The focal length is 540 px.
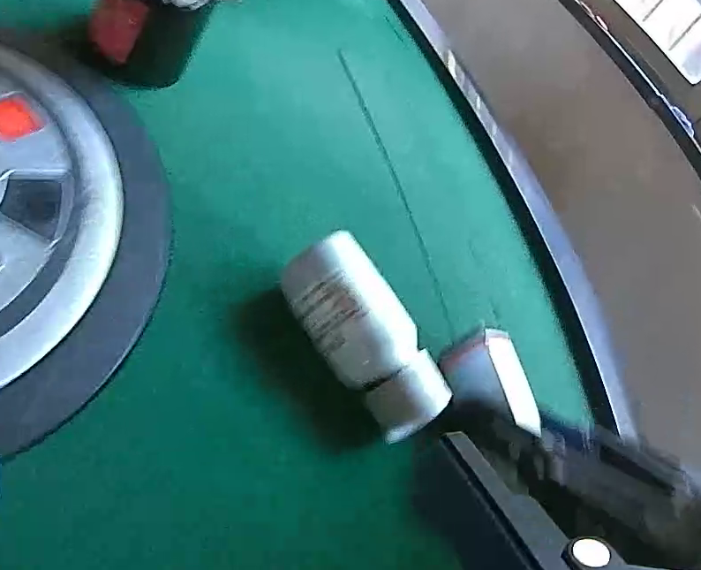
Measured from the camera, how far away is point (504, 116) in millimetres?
1239

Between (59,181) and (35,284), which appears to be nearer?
(35,284)

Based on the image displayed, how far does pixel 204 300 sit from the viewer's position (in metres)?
0.197

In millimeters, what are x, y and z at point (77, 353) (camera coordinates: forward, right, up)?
(155, -86, -22)

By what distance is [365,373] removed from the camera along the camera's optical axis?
0.199 m

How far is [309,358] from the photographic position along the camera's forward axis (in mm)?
212

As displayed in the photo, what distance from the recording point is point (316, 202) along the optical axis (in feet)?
0.878

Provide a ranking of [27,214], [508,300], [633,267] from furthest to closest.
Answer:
[633,267] → [508,300] → [27,214]

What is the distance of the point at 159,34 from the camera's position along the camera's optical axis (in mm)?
220

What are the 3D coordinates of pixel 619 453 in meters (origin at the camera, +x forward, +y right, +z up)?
(0.219, 0.127, -0.074)

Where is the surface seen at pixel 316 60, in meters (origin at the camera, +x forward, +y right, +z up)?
(0.357, -0.018, 0.155)

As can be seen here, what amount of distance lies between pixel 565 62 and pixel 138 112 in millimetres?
1144

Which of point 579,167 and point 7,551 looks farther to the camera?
point 579,167

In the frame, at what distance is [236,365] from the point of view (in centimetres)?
19.1

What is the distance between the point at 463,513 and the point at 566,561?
2.5cm

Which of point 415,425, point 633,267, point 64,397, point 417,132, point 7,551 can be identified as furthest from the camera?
point 633,267

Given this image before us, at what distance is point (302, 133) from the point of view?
0.966 feet

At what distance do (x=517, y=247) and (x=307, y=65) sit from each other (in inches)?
7.50

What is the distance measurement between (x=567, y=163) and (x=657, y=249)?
0.280 metres

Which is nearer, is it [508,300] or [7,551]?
[7,551]

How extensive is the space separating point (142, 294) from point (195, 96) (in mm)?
128

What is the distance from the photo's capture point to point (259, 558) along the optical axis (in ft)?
0.517

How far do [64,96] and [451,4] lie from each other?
1.411 meters
